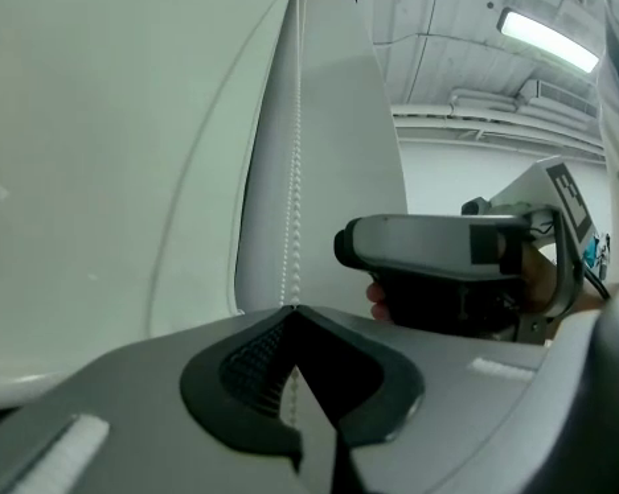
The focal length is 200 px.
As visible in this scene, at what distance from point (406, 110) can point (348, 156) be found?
1751mm

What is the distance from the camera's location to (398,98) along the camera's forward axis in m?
1.611

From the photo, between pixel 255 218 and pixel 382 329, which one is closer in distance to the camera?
pixel 382 329

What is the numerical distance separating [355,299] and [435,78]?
7.259 feet

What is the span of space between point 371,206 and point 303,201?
0.090 meters

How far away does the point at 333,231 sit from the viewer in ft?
0.830

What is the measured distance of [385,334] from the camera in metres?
0.077

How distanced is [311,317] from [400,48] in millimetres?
2013

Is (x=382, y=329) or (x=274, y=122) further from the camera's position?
(x=274, y=122)

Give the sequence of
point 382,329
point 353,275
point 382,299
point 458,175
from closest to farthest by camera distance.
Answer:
point 382,329 < point 382,299 < point 353,275 < point 458,175

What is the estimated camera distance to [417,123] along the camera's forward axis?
4.925 ft

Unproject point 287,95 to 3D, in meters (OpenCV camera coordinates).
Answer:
(-0.037, -0.272, 0.295)

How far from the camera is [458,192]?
174.0cm

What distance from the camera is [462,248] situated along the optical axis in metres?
0.088

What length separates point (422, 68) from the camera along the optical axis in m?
1.202

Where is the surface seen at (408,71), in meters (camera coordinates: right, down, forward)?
(0.926, -1.522, 1.276)

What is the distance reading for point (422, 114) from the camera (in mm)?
1414
